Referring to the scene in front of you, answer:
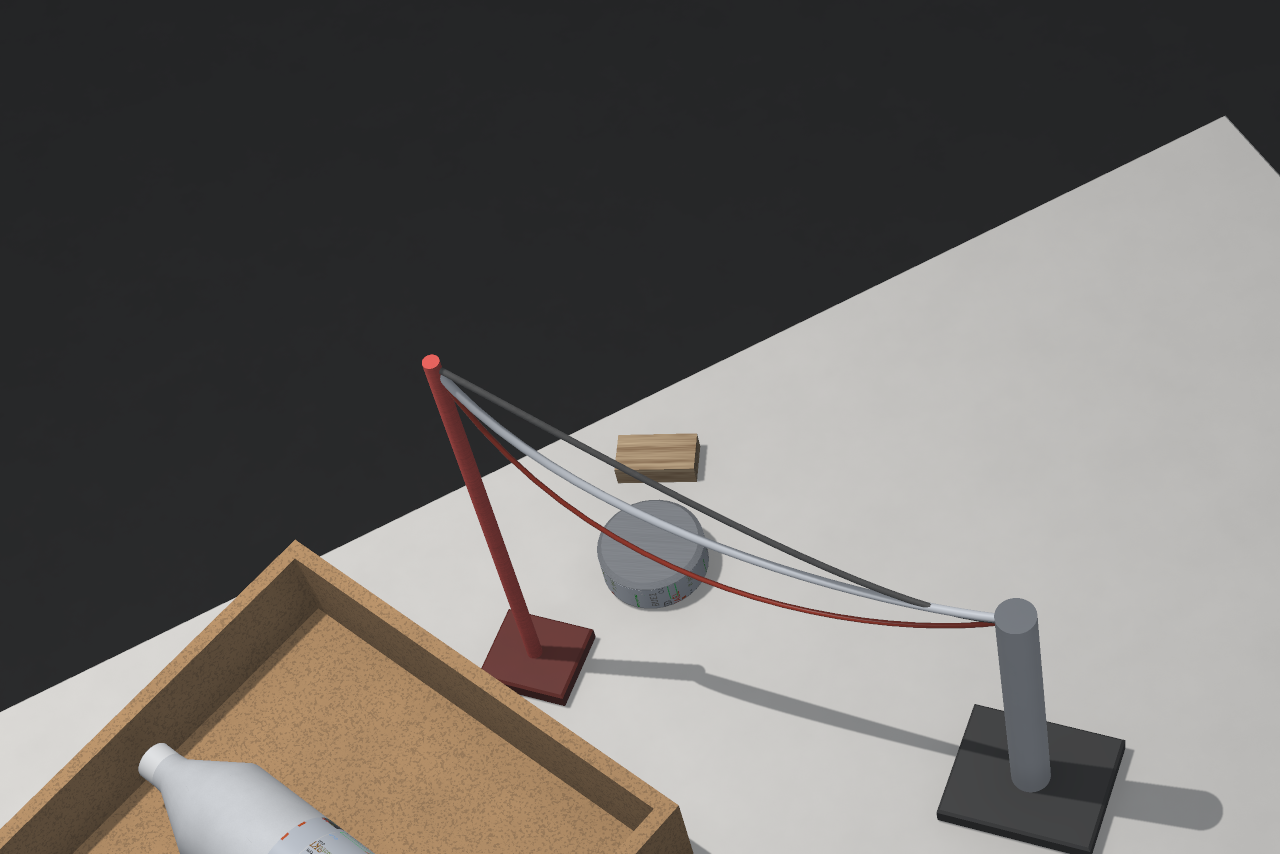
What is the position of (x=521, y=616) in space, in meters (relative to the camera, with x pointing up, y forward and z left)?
(-0.143, 2.079, 0.090)

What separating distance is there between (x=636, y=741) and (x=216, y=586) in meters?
1.353

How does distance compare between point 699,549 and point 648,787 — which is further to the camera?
point 699,549

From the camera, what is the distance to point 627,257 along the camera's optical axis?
3546mm

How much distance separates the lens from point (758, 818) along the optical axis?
79.90 inches

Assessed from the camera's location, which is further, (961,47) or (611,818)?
(961,47)

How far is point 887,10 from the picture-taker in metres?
3.734

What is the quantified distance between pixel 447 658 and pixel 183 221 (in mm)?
1768

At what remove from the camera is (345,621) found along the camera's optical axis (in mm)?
2175

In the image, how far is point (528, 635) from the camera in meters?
2.101

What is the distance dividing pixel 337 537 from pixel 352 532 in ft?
0.063

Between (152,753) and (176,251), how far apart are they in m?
1.694

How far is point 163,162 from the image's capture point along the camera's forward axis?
12.412ft

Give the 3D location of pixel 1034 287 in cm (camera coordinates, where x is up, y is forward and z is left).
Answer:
(11.6, 228.4, -32.7)

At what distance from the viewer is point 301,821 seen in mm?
1992

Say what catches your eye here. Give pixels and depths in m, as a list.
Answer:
- block (659, 457): 2.219 m

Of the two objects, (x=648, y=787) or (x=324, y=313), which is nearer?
(x=648, y=787)

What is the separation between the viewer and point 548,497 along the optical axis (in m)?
2.236
